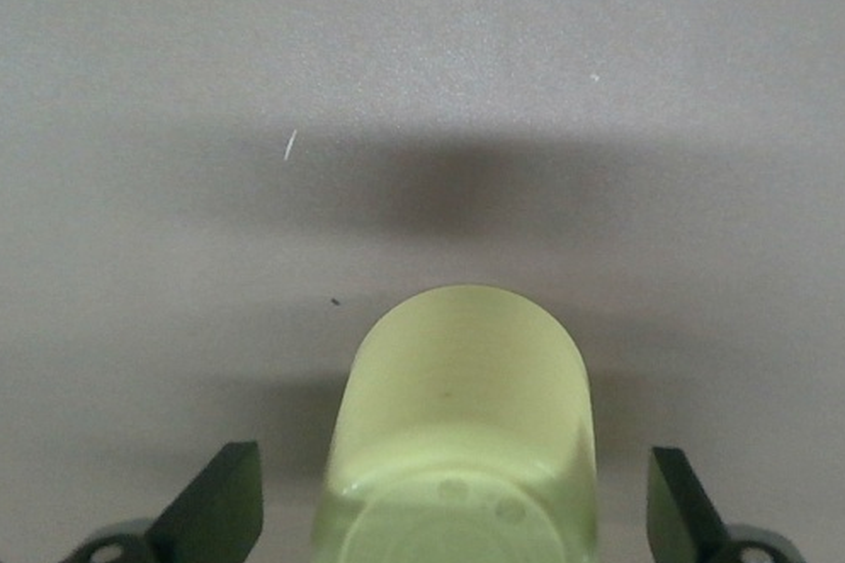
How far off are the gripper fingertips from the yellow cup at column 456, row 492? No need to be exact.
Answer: 0.04 m
